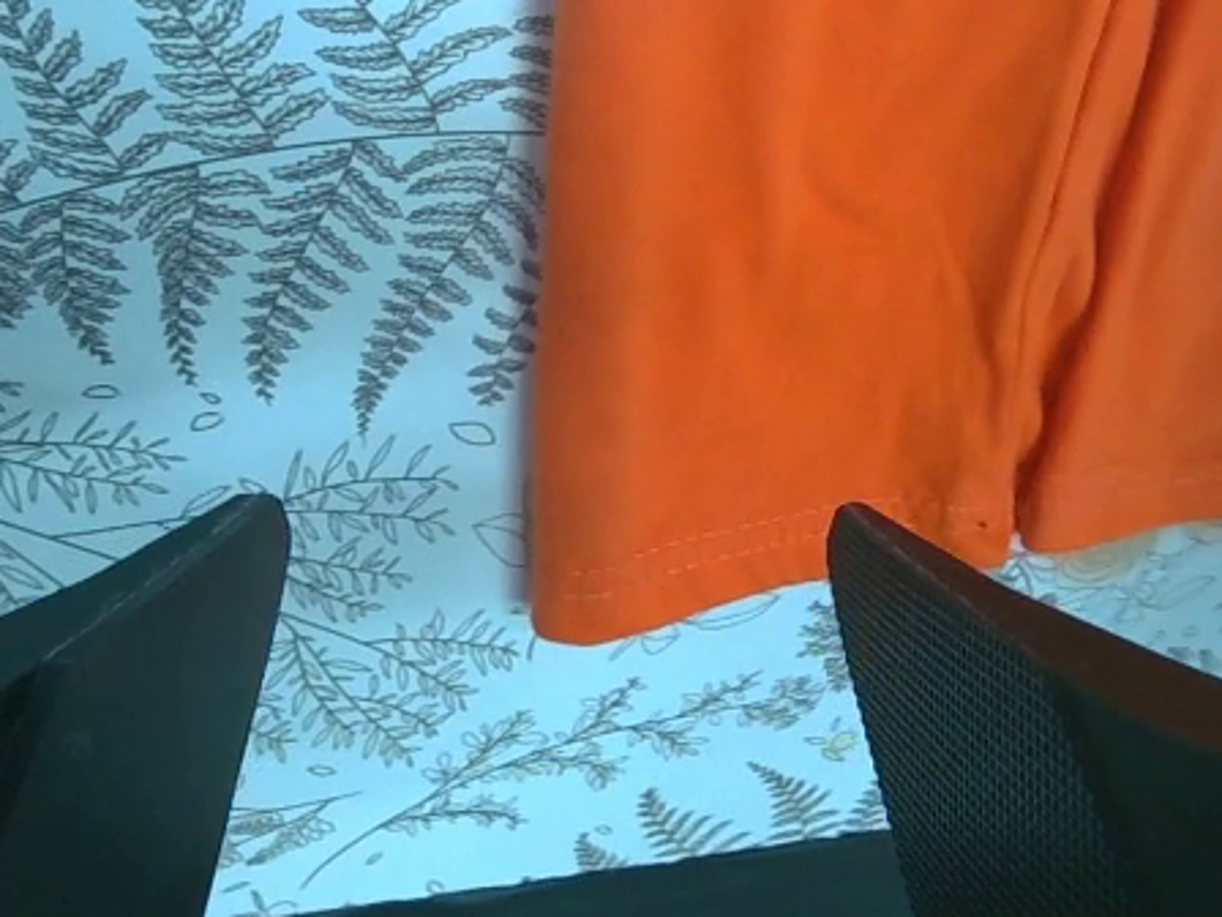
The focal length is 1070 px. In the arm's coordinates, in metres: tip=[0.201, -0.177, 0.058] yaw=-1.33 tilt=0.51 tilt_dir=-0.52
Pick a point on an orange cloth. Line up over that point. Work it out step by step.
Orange cloth: at (999, 167)
Where the gripper would land: (454, 377)
Error right in the picture ≈ 0.105 m
Error up in the picture ≈ 0.028 m
Picture right, in the arm's axes = (cos(yaw), sin(yaw)) = (cos(-1.33), sin(-1.33)) = (0.238, -0.971)
Picture up, in the arm's axes = (-sin(yaw), cos(yaw)) = (0.971, 0.238)
Move = error right * picture right + error up * picture up = 0.105 * (0.238, -0.971) + 0.028 * (0.971, 0.238) = (0.052, -0.095) m
New position = tip + move = (0.201, -0.177) + (0.052, -0.095) = (0.253, -0.272) m
Distance to move = sqrt(0.052^2 + (-0.095)^2) = 0.108 m
Already lined up (within 0.02 m)? 0.108 >= 0.02, so no
